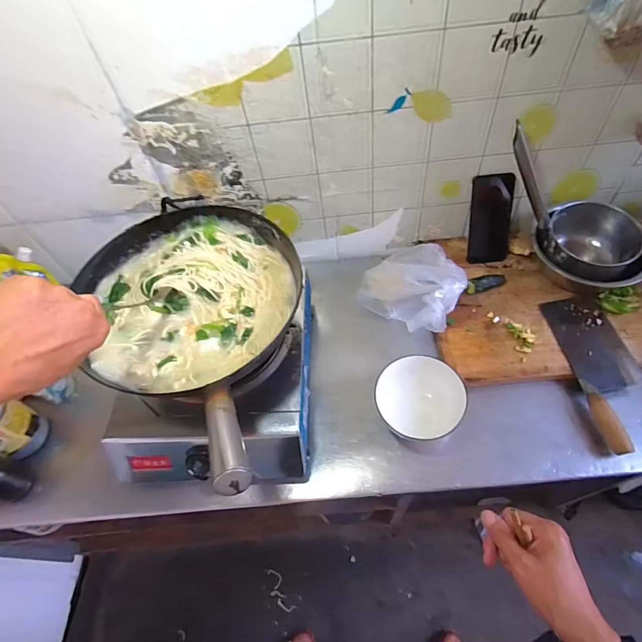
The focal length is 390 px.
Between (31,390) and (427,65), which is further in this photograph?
(427,65)

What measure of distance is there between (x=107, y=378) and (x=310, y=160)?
46.9 centimetres

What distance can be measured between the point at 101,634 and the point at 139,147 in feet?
4.30

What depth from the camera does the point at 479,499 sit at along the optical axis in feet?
3.94

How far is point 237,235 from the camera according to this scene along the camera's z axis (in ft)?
2.04

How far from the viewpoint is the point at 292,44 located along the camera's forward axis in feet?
1.79

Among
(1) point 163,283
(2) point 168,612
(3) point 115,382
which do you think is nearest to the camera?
(3) point 115,382

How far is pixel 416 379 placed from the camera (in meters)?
0.63

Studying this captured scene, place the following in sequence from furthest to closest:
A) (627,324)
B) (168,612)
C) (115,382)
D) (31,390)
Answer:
1. (168,612)
2. (627,324)
3. (115,382)
4. (31,390)

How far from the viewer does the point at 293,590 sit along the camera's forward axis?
112.3 cm

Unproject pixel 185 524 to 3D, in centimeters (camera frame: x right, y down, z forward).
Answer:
(-41.3, 62.6, 119.0)

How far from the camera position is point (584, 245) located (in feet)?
2.52

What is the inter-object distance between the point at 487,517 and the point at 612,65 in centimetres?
66.3

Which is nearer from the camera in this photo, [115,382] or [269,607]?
[115,382]

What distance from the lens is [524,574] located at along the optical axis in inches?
13.88

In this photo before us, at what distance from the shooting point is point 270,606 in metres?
1.11

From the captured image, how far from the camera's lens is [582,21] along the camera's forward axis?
20.63 inches

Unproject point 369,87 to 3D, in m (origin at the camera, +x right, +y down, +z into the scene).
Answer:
(0.074, -0.348, 0.593)

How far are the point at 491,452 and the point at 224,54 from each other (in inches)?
27.97

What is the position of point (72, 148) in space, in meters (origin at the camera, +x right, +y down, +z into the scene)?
(-0.402, -0.280, 0.668)

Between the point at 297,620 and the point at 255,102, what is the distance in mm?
1278

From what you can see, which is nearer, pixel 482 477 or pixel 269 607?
pixel 482 477

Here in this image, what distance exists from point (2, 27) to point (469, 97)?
64.7 centimetres
